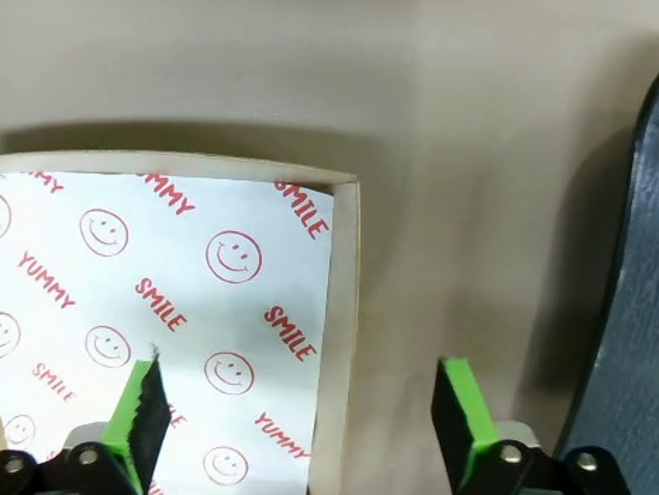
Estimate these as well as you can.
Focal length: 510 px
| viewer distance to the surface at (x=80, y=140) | 14.9 cm |
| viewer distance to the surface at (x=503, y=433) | 11.1 cm |
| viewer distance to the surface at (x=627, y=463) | 17.5 cm |
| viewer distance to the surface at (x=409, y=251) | 15.6 cm |
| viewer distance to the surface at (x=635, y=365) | 16.1 cm |
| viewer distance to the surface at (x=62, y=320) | 16.9 cm |
